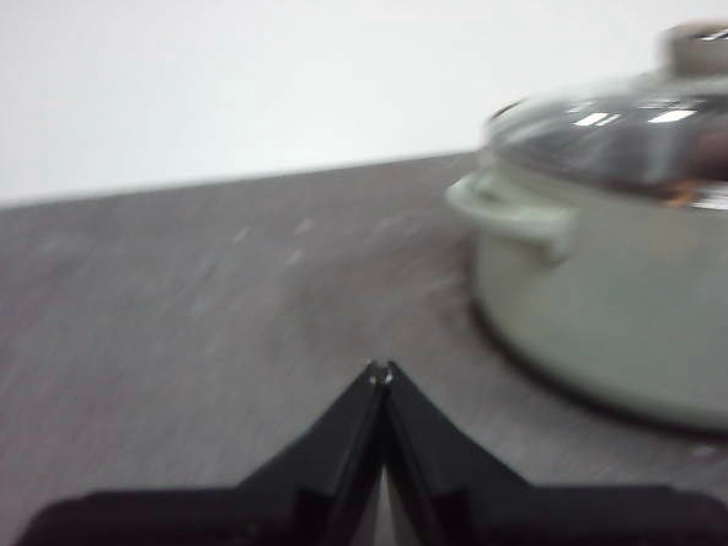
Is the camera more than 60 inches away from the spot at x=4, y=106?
No.
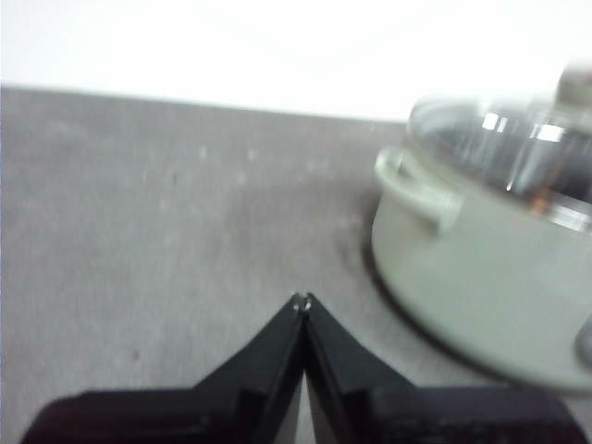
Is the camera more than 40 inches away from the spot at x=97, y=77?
No.
